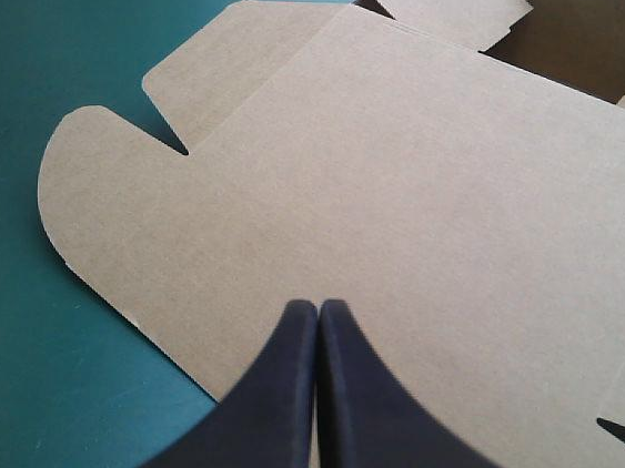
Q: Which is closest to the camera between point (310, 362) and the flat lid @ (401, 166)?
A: point (310, 362)
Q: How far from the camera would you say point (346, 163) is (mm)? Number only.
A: 337
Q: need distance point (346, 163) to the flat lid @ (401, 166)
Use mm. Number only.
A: 33
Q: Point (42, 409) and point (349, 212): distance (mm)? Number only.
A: 183
